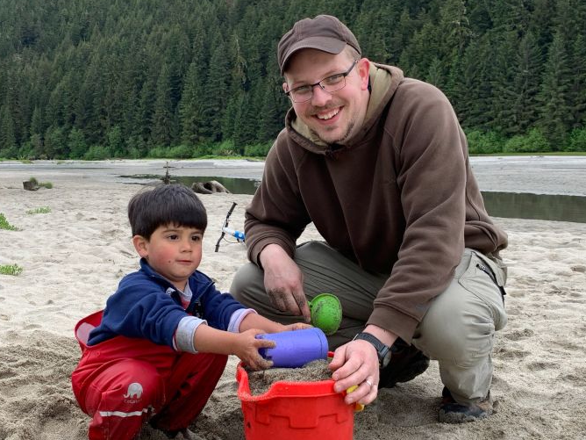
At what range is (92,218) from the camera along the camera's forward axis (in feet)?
32.7

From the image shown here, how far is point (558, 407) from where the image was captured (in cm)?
292

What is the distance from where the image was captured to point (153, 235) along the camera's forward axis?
2573 millimetres

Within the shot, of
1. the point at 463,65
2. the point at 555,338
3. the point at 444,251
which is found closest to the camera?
the point at 444,251

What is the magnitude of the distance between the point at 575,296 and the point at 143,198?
377cm

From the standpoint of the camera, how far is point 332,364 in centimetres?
209

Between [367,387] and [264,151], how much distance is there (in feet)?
206

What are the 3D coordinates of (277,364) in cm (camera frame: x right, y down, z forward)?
(-6, 55, 231)

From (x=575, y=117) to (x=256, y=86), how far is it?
121 ft

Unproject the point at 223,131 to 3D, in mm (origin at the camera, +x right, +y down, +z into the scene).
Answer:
(-8555, -10861, 73751)

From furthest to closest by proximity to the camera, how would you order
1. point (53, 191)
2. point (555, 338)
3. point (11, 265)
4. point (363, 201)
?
1. point (53, 191)
2. point (11, 265)
3. point (555, 338)
4. point (363, 201)

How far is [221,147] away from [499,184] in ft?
171

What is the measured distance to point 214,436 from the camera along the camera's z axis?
8.86ft

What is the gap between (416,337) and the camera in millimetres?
2642

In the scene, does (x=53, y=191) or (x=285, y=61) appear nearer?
(x=285, y=61)

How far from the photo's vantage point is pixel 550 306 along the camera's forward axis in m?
4.63

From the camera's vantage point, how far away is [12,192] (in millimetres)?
17293

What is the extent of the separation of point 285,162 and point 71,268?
344 centimetres

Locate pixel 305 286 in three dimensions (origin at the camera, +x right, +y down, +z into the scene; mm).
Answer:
(71, 372, 3359)

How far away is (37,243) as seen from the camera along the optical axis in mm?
7144

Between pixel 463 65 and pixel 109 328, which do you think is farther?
pixel 463 65

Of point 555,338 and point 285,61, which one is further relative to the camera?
point 555,338

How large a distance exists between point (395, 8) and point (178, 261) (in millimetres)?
78385
